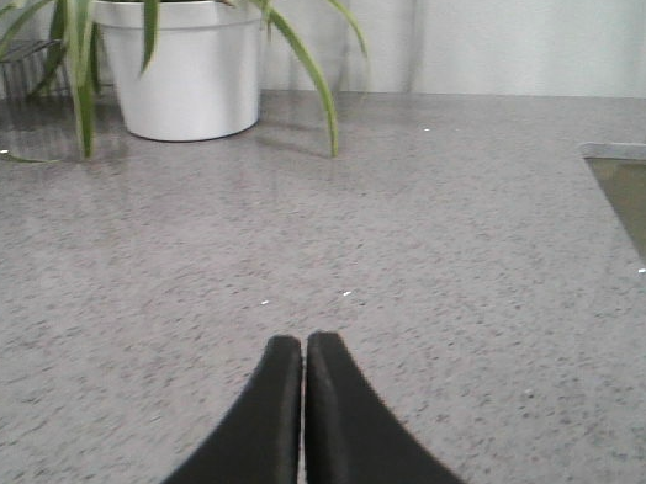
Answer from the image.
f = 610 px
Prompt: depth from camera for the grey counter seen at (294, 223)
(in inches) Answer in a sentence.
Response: The distance between the lens and the grey counter seen at (294, 223) is 16.0 in.

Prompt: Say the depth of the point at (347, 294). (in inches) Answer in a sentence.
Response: The range from the camera to the point at (347, 294) is 12.6 in.

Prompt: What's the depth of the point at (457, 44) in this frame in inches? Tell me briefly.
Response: The point at (457, 44) is at a depth of 27.5 in.

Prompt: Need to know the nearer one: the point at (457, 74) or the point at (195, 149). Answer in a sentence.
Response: Between the point at (457, 74) and the point at (195, 149), the one more in the foreground is the point at (195, 149).

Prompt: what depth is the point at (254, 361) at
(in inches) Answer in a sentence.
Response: The distance from the camera to the point at (254, 361) is 10.6 in.

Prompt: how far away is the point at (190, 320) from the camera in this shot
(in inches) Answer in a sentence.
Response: The picture puts the point at (190, 320) at a depth of 11.7 in.

